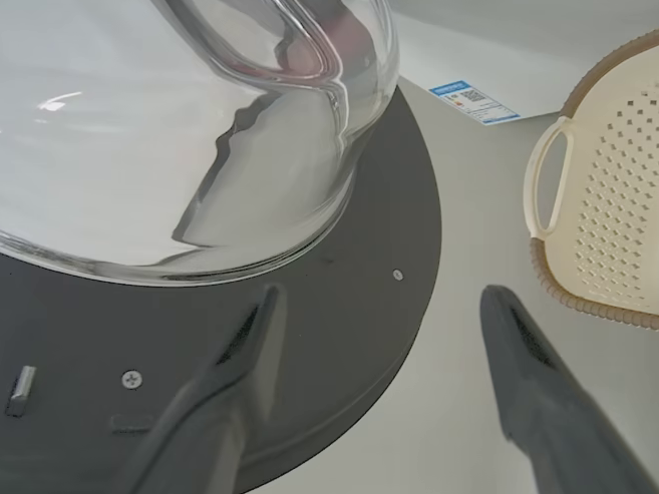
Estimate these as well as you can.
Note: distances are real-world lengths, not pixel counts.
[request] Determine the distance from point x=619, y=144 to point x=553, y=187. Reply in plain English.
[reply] About 8.4 centimetres apart.
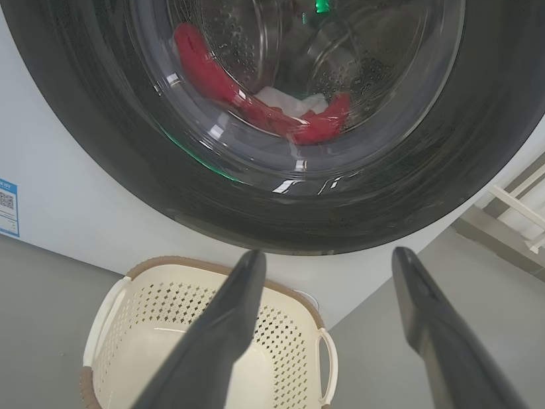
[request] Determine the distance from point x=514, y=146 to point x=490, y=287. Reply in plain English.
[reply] About 109.5 centimetres apart.
